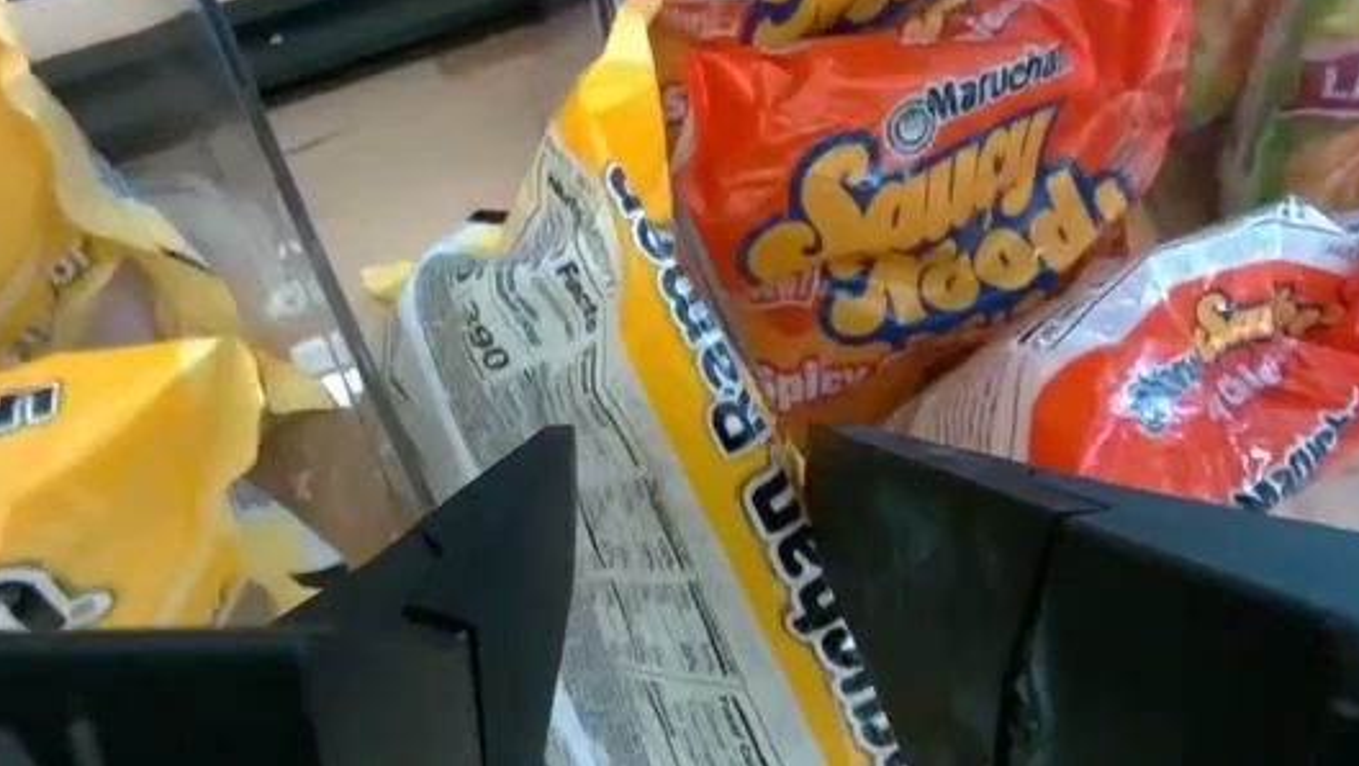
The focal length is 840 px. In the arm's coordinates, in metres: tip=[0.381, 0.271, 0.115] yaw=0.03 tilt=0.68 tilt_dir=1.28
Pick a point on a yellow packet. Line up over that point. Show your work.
Yellow packet: at (658, 440)
Where the gripper would land: (691, 464)
Error right in the picture ≈ -0.004 m
Error up in the picture ≈ 0.003 m
Picture right, in the arm's axes = (cos(yaw), sin(yaw)) = (cos(0.03), sin(0.03)) = (1.000, 0.030)
Picture up, in the arm's axes = (-sin(yaw), cos(yaw)) = (-0.030, 1.000)
Move = error right × picture right + error up × picture up = -0.004 × (1.000, 0.030) + 0.003 × (-0.030, 1.000) = (-0.004, 0.003) m
New position = tip + move = (0.381, 0.271) + (-0.004, 0.003) = (0.377, 0.274) m
Length of the move = √((-0.004)² + 0.003²) = 0.005 m
Already lined up (within 0.02 m)? 0.005 < 0.02, so yes
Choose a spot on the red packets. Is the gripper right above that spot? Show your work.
Red packets: at (944, 235)
Where the gripper would land: (691, 464)
Error right in the picture ≈ 0.069 m
Error up in the picture ≈ 0.053 m
Picture right, in the arm's axes = (cos(yaw), sin(yaw)) = (cos(0.03), sin(0.03)) = (1.000, 0.030)
Picture up, in the arm's axes = (-sin(yaw), cos(yaw)) = (-0.030, 1.000)
Move = error right × picture right + error up × picture up = 0.069 × (1.000, 0.030) + 0.053 × (-0.030, 1.000) = (0.067, 0.055) m
New position = tip + move = (0.381, 0.271) + (0.067, 0.055) = (0.448, 0.326) m
Length of the move = √(0.067² + 0.055²) = 0.087 m
Lined up (within 0.02 m)? 0.087 ≥ 0.02, so no
